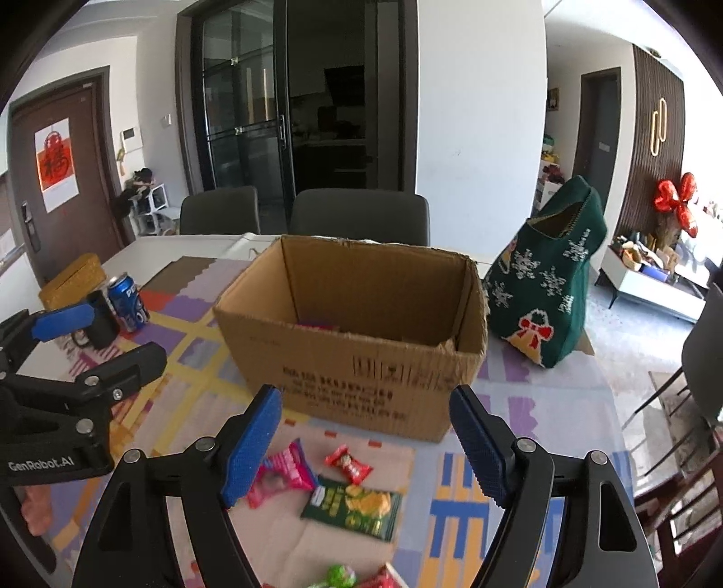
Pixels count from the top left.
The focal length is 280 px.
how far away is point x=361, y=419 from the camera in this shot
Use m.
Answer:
0.27
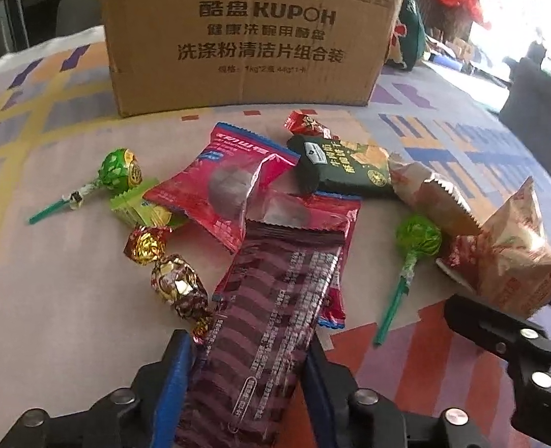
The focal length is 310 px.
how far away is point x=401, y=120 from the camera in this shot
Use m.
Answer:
0.28
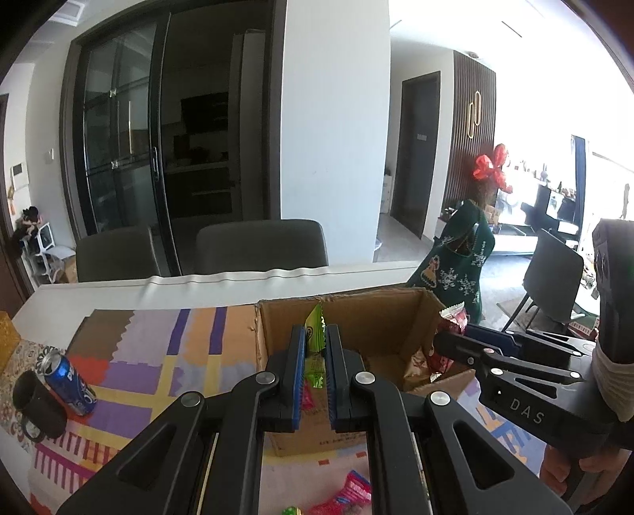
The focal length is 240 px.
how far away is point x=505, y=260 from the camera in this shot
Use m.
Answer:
2.42
